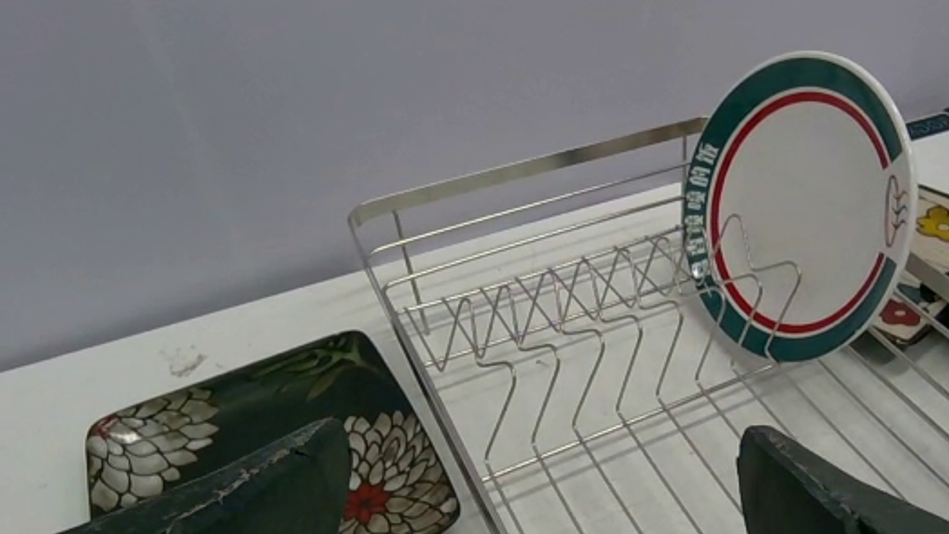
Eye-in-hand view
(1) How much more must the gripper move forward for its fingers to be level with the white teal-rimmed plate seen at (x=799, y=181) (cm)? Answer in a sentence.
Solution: In the gripper's forward direction, the gap from the tips to the white teal-rimmed plate seen at (x=799, y=181) measures 30.9cm.
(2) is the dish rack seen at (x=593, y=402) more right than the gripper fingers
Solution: Yes.
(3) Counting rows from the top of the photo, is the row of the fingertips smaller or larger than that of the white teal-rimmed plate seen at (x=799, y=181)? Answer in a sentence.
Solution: The row number is larger for the fingertips.
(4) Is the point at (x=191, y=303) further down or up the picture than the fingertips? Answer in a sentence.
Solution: The point at (x=191, y=303) is further up in the picture.
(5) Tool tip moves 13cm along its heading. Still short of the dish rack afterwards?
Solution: Yes.
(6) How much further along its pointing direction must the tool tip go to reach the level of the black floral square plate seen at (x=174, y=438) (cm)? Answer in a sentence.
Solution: The remaining forward travel before the fingers are even with the black floral square plate seen at (x=174, y=438) is 17.1cm.
